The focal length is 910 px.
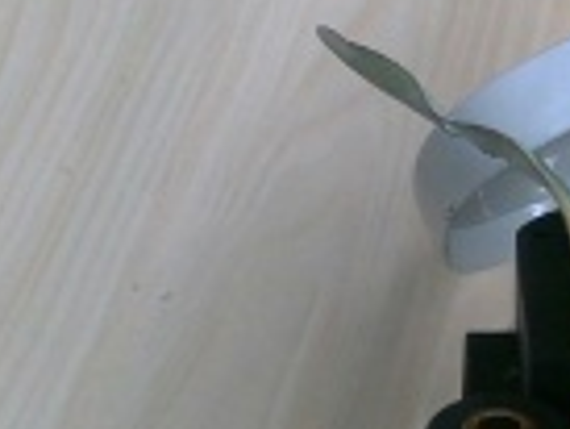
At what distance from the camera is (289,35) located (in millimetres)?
317

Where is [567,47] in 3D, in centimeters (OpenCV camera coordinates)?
(3.8, -2.3, 11.9)

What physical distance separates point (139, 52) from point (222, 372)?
0.364 feet

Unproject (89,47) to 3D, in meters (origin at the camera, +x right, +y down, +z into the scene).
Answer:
(-0.062, -0.055, 0.327)

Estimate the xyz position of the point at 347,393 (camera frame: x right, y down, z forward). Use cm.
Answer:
(2.0, 5.7, 28.9)

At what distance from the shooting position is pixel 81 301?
310 millimetres

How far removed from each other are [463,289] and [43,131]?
0.481ft

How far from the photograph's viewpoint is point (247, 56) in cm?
31.8

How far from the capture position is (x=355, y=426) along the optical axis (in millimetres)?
287

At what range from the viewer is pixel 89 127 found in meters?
0.321

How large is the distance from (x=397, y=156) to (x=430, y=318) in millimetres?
55

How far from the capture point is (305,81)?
0.313m

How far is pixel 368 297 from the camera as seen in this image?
0.294 m

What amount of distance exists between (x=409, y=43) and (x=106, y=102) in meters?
0.102

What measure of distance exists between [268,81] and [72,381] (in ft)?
0.372

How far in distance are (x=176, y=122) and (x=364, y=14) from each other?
7.2cm

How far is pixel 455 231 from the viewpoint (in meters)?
0.146

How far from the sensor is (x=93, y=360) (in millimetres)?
305
